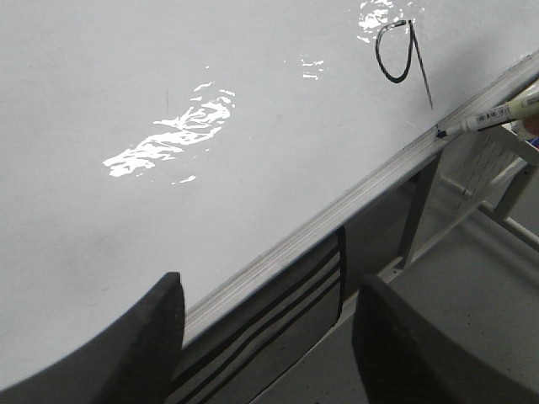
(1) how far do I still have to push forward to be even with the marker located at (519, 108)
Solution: 20.9cm
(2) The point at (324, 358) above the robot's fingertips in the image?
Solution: no
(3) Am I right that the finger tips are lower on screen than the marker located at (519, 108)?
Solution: yes
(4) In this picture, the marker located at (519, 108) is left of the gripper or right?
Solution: right
